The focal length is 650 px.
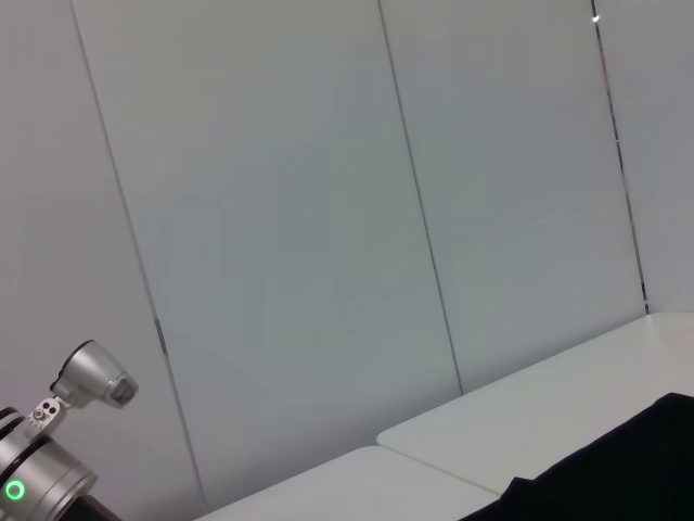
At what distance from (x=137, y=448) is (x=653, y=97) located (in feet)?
2.966

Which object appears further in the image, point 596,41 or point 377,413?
point 596,41

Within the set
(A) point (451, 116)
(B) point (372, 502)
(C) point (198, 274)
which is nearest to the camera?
(B) point (372, 502)

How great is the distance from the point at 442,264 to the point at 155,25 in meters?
0.500

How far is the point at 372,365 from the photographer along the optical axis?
0.926 metres

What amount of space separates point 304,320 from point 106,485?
308mm

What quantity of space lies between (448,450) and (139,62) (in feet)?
1.927

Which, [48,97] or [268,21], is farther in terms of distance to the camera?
[268,21]

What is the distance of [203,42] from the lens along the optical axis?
2.688ft

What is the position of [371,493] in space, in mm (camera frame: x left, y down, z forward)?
(-20, 249, 717)

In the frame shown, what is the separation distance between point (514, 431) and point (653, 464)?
18.3 centimetres

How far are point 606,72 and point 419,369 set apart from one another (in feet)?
1.900

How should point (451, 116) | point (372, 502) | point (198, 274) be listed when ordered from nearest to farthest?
point (372, 502) → point (198, 274) → point (451, 116)

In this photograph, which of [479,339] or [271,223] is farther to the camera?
[479,339]

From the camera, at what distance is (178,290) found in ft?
2.667

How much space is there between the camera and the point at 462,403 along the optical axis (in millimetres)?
922

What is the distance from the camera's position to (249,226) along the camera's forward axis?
84.8 cm

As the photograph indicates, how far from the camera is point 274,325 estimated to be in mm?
865

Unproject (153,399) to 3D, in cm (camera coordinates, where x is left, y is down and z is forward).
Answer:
(24.3, 16.6, 80.5)

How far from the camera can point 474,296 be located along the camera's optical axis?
39.22 inches

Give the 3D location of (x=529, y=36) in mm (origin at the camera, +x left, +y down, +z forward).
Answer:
(-273, -351, 1025)

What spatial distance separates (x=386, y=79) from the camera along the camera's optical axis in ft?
3.037

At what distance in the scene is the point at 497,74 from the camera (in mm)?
1003
